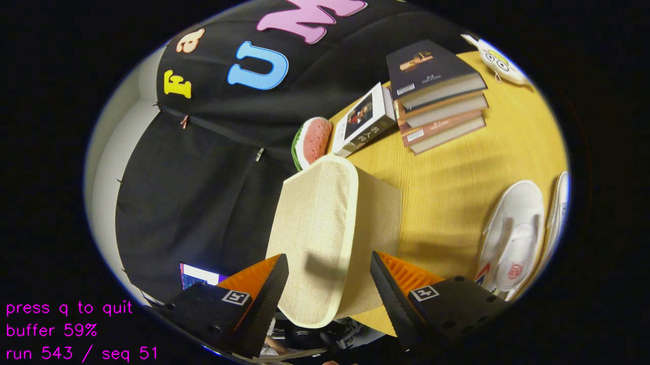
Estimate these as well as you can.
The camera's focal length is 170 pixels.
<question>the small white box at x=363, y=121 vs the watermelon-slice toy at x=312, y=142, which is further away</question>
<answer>Looks like the watermelon-slice toy.</answer>
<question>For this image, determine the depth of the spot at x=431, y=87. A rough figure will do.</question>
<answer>About 165 millimeters.</answer>
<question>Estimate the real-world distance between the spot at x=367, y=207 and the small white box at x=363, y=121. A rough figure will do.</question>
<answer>My estimate is 287 millimeters.</answer>
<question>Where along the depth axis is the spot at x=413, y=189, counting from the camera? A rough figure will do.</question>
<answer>Depth: 287 millimeters.</answer>
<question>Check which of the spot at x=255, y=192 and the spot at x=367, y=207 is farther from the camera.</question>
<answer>The spot at x=255, y=192.</answer>
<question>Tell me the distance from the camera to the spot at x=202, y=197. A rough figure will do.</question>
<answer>Depth: 898 millimeters.</answer>
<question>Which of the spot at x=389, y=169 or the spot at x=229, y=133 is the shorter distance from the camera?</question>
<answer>The spot at x=389, y=169 is closer.</answer>
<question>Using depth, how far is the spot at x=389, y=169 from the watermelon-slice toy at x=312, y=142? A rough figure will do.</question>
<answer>Around 359 millimeters.</answer>
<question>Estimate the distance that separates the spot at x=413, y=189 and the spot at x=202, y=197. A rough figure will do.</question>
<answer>Estimated: 1195 millimeters.</answer>
